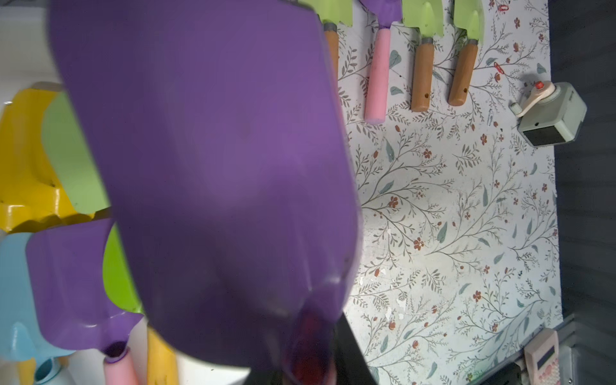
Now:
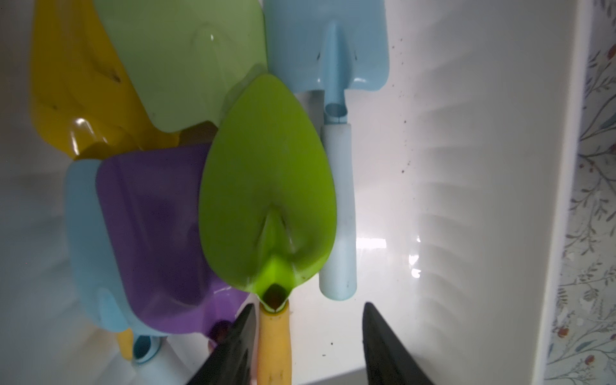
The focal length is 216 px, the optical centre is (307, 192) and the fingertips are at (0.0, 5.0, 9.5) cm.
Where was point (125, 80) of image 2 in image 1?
[58, 186]
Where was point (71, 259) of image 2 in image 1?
out of view
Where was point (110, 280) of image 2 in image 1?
[26, 315]
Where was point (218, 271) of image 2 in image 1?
[115, 301]
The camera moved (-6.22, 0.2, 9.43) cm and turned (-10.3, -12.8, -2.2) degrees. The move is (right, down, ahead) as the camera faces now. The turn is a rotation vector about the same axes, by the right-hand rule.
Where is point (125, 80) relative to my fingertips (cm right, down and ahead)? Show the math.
Match in image 1: (58, 186)
Lens distortion: small, but non-square pixels can throw off triangulation
Estimated depth ≈ 8.7 cm
Right of the camera ≈ -7.4 cm
Down from the camera ≈ -4.2 cm
From the fingertips = (right, down, depth) - fingertips = (-7.4, -4.2, 8.7) - (0.0, 5.0, 9.5) = (-7.4, -9.2, -0.8) cm
Between the fingers? no
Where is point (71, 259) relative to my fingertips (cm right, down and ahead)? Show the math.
Match in image 1: out of view, so can't triangulate
Estimated depth ≈ 10.9 cm
Right of the camera ≈ -12.0 cm
Down from the camera ≈ 3.2 cm
From the fingertips = (right, down, depth) - fingertips = (-12.0, 3.2, 10.9) - (0.0, 5.0, 9.5) = (-12.0, -1.8, 1.4) cm
Between the fingers? no
